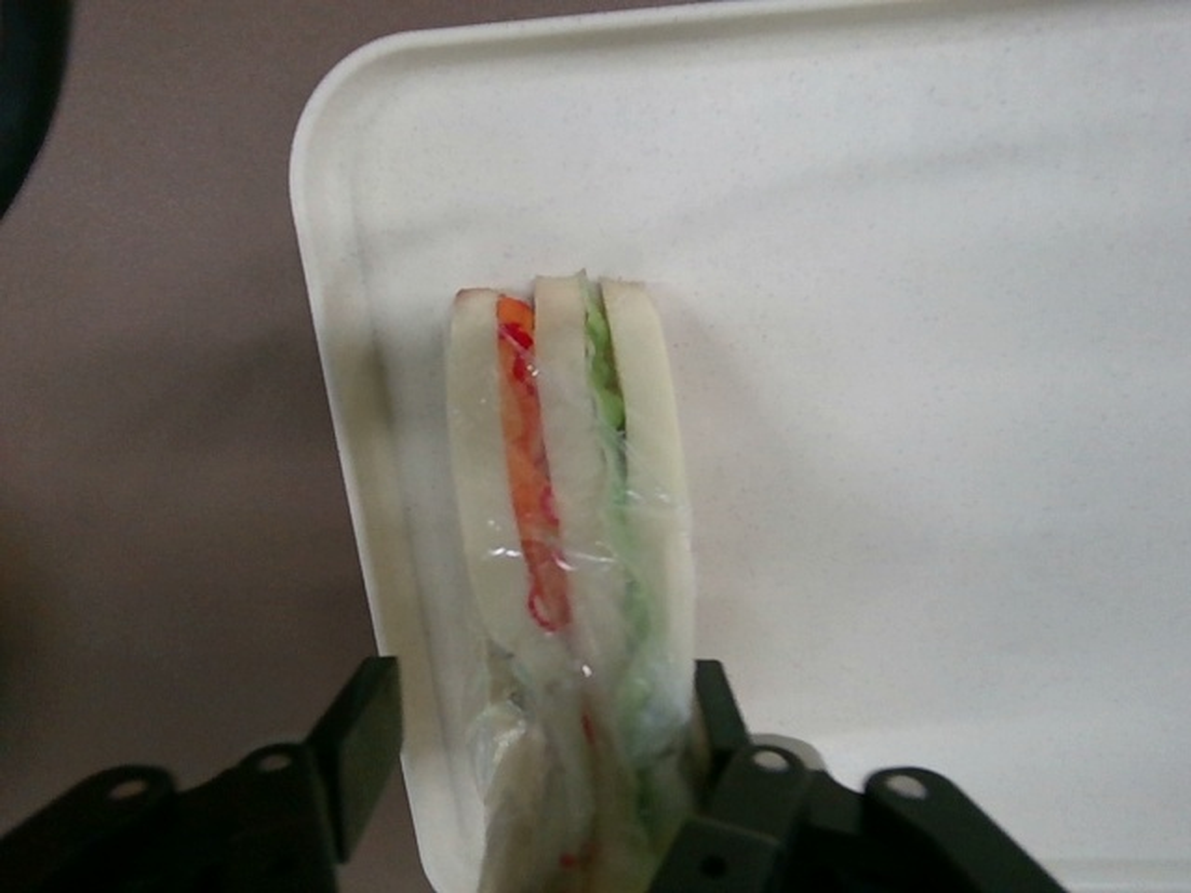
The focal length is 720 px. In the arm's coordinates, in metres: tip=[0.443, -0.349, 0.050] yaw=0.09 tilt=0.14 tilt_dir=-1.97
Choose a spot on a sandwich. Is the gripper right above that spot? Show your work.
Sandwich: at (568, 559)
Where the gripper would land: (547, 687)
Offset right in the image: about 0.008 m
Offset up in the image: about 0.040 m
Image right, in the arm's axes = (cos(yaw), sin(yaw)) = (cos(0.09), sin(0.09)) = (0.996, 0.090)
Image up, in the arm's axes = (-sin(yaw), cos(yaw)) = (-0.090, 0.996)
Move = offset right * image right + offset up * image up = 0.008 * (0.996, 0.090) + 0.040 * (-0.090, 0.996) = (0.004, 0.041) m
New position = tip + move = (0.443, -0.349) + (0.004, 0.041) = (0.447, -0.308) m
Distance to move = sqrt(0.004^2 + 0.041^2) = 0.041 m
Lined up (within 0.02 m)? 0.041 >= 0.02, so no
